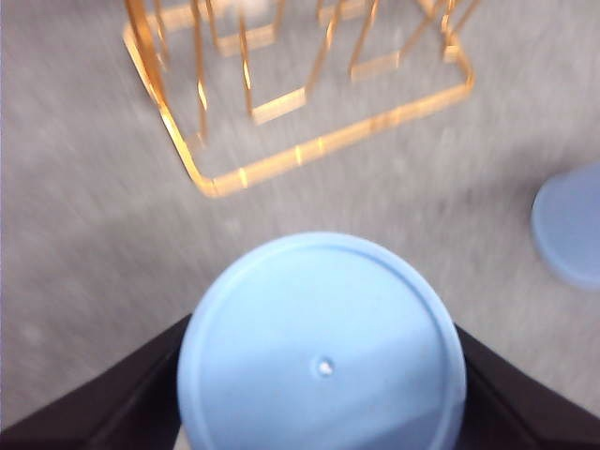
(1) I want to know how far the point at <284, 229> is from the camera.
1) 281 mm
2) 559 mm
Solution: 1) 281 mm
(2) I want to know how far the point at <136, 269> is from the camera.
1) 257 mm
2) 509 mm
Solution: 1) 257 mm
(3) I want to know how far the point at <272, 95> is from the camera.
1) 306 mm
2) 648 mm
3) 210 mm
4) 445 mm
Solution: 1) 306 mm
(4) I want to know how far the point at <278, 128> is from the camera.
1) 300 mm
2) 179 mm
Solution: 1) 300 mm
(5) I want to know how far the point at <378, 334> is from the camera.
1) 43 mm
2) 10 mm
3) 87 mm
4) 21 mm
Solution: 3) 87 mm
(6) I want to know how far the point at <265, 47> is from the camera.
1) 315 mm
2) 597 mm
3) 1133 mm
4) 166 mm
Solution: 1) 315 mm
